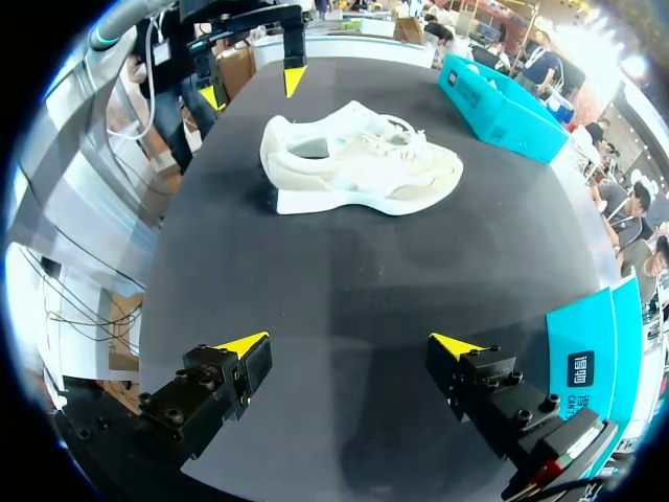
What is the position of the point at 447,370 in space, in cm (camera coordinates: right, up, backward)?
(4.2, -4.9, -7.9)

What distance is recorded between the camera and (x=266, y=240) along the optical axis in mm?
276

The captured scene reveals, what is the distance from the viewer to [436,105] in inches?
18.26

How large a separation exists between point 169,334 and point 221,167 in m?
0.293

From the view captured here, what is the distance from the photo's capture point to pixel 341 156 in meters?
0.225

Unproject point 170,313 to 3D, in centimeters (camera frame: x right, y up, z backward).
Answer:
(-24.9, -7.8, -22.4)

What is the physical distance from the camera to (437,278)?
267mm

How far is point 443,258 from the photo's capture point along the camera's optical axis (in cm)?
27.9

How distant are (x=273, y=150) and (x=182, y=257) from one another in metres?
0.207

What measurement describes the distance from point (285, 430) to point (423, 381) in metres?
0.170

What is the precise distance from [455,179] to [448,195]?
0.052 m

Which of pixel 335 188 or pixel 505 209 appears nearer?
pixel 335 188

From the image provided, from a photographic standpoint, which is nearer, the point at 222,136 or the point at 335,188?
the point at 335,188

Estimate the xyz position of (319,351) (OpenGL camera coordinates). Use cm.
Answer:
(-3.3, -10.5, -22.6)

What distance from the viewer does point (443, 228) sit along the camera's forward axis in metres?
0.298

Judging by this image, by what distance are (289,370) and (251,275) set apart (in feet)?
0.408

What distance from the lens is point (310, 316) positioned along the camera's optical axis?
241mm

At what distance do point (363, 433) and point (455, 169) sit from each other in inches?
14.22

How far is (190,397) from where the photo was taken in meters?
0.042

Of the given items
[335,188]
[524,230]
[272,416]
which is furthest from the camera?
[524,230]

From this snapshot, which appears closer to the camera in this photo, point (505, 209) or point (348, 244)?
point (348, 244)

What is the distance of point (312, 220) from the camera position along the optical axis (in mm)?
291

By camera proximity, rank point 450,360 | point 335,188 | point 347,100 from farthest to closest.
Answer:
point 347,100
point 335,188
point 450,360
